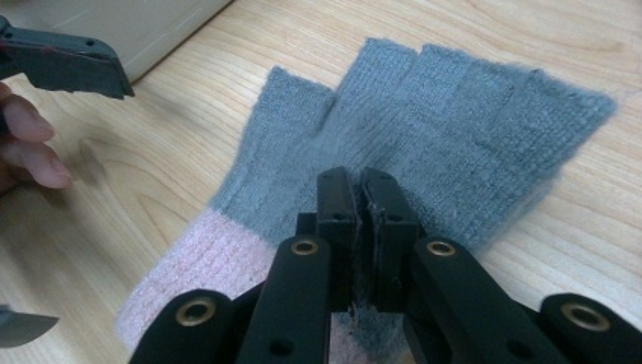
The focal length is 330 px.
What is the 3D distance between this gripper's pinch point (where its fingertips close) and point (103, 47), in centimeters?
11.5

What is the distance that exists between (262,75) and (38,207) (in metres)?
0.152

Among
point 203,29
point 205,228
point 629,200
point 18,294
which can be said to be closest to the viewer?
point 205,228

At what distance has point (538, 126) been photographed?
8.4 cm

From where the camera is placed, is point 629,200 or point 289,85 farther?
point 629,200

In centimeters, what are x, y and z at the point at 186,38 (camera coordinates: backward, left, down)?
(-23.5, 9.6, -10.3)

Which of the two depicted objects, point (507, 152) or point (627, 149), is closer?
point (507, 152)

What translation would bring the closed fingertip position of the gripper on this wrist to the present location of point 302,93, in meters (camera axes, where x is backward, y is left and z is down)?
(-0.006, 0.015, -0.038)

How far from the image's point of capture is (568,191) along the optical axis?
15.0 centimetres

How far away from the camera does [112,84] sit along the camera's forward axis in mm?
142

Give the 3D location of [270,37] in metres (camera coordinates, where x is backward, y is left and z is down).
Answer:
(-0.224, 0.034, -0.098)

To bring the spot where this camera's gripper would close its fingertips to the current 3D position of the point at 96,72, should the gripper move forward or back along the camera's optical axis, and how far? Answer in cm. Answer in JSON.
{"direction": "forward", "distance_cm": 2.3}

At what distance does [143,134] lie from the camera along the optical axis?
0.662 feet

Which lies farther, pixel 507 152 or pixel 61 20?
pixel 61 20

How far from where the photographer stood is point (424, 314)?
0.217 ft

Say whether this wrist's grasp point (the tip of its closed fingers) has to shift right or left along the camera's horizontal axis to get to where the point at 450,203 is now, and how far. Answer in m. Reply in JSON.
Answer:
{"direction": "right", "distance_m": 0.027}

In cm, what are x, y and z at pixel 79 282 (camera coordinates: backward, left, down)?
(-16.4, 12.1, 5.1)

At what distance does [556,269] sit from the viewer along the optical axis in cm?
13.6

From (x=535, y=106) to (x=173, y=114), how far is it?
0.192 meters

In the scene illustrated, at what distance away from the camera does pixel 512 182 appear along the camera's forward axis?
0.085 metres

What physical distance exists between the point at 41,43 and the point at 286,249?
132mm

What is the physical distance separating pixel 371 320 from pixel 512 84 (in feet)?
0.245

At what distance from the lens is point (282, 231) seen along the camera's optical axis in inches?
3.95

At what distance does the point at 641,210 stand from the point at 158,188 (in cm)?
23.3

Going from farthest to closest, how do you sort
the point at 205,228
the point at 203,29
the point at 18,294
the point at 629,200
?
the point at 203,29 → the point at 18,294 → the point at 629,200 → the point at 205,228

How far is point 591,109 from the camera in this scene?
0.080m

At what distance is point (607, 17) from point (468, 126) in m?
0.178
